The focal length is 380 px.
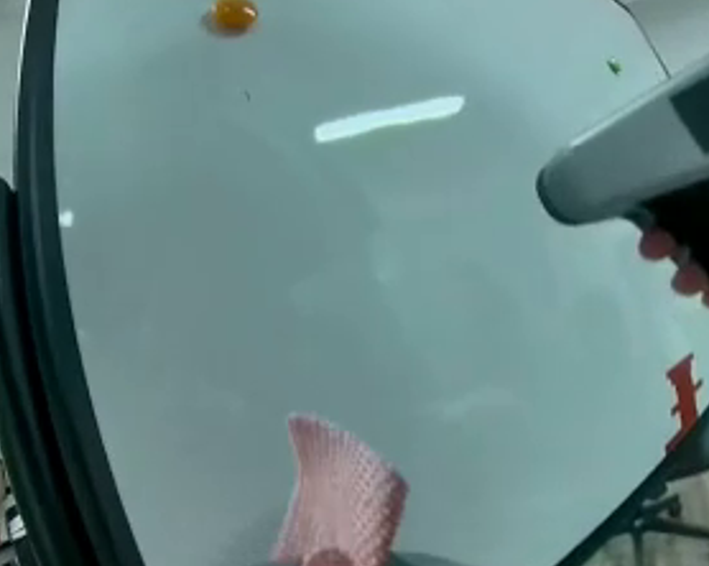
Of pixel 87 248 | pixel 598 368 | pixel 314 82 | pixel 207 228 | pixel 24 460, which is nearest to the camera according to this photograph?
pixel 24 460

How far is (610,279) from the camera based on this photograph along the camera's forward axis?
324mm

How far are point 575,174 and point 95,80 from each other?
23.1cm

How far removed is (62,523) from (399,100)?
0.997 ft

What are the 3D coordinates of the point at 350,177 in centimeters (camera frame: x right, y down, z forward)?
(-0.2, -6.2, 22.6)

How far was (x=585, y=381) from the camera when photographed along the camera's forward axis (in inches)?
10.67

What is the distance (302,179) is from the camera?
21.1 cm

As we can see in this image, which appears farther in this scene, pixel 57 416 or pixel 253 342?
pixel 253 342

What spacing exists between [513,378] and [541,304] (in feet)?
0.213

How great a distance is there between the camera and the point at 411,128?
26.1cm

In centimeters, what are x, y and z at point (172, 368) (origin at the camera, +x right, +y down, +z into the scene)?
(-8.0, 3.6, 15.5)

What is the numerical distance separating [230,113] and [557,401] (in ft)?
0.924

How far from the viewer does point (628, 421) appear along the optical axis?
288 mm

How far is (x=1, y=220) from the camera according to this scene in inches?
5.14

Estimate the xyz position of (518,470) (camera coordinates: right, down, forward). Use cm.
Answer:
(10.8, 11.8, 22.0)

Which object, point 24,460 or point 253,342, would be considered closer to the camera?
point 24,460

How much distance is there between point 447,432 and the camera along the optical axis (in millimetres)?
205

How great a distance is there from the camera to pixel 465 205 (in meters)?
0.261

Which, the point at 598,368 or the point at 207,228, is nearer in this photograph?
the point at 207,228

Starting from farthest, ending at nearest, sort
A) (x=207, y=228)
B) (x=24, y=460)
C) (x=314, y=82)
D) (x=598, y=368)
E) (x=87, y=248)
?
(x=598, y=368), (x=314, y=82), (x=207, y=228), (x=87, y=248), (x=24, y=460)

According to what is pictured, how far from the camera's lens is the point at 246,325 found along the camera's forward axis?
0.175m

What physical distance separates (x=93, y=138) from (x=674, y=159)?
23.8 cm

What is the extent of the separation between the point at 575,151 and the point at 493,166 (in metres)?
0.175
